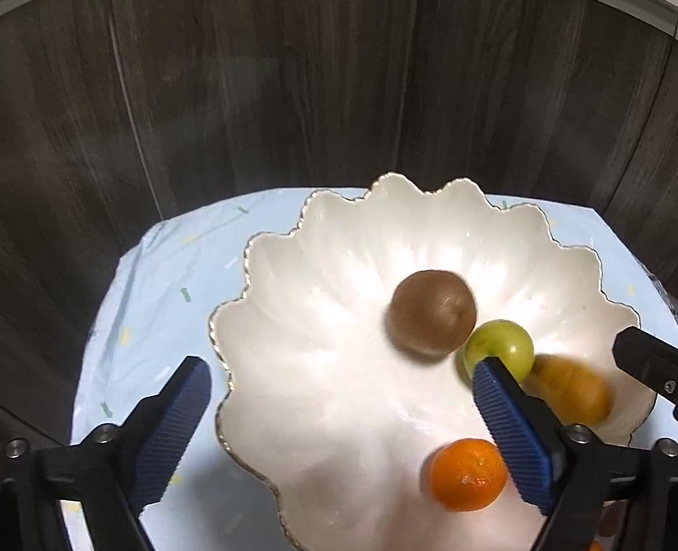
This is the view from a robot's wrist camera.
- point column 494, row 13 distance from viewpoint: 0.357 meters.
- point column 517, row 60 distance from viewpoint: 0.377 meters.
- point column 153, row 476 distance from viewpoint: 0.064 meters.
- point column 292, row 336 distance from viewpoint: 0.234 meters.
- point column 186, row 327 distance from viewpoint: 0.256 meters.
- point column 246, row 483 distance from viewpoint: 0.187 meters.
